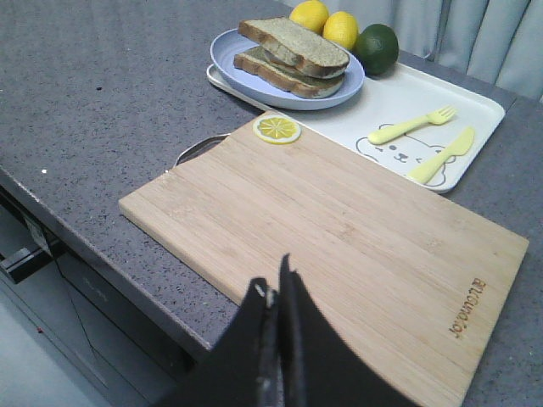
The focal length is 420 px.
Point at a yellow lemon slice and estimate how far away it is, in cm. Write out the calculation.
Location: (277, 128)
Edge pixels: (253, 123), (299, 135)
Span in pixels = √((299 - 253)² + (135 - 123)²) = 48 px
Real span ≈ 5.8 cm
Depth = focal length · real span / span in pixels = 420 · 5.8 / 48 = 50.8 cm
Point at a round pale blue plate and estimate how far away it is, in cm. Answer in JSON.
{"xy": [230, 52], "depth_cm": 62.5}
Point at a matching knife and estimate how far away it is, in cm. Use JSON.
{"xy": [441, 153], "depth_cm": 52.6}
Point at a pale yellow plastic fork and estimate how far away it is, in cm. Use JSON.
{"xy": [411, 125], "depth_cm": 55.7}
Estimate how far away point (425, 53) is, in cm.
74.4
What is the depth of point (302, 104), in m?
0.54
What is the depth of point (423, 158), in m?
0.52
